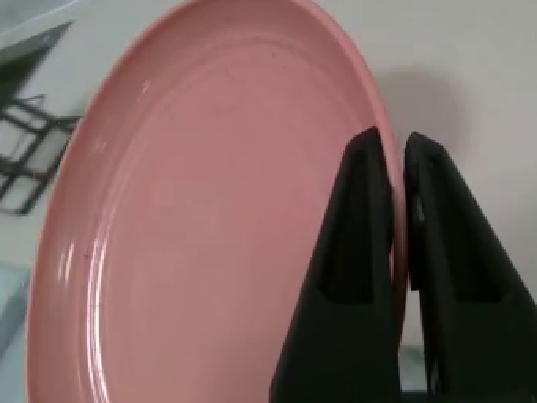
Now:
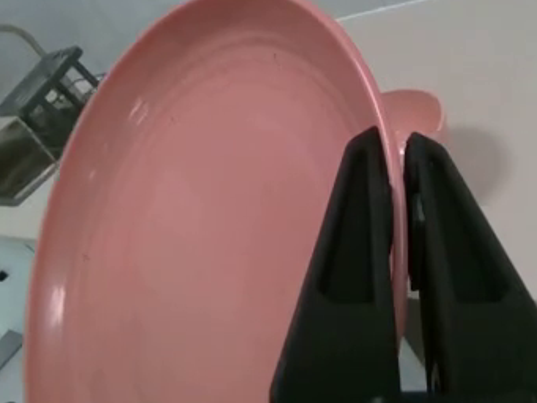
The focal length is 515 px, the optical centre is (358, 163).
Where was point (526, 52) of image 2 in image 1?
out of view
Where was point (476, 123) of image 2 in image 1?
[427, 63]
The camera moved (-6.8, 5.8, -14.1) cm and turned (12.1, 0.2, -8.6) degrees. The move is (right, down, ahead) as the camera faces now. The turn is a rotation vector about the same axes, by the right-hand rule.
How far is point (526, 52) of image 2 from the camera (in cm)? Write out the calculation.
In image 1: out of view, so can't triangulate
Depth by eye ≈ 60.5 cm
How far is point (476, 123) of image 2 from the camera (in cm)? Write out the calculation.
In image 1: (427, 63)
Lens distortion: small
Corrected for the turn = (427, 63) rotated by (-12.1, -0.2, 8.6) degrees = (430, 184)
Shift in y = 184 - 123 = 61 px
Pixels from centre = 184 - 163 = 21 px
Depth = (focal length * move down - pixels from centre * move ahead) / shift = (515 * 5.8 - 21 * (-14.1)) / 61 = (2987 - (-296.1)) / 61 = 3283.1 / 61 = 53.8 cm
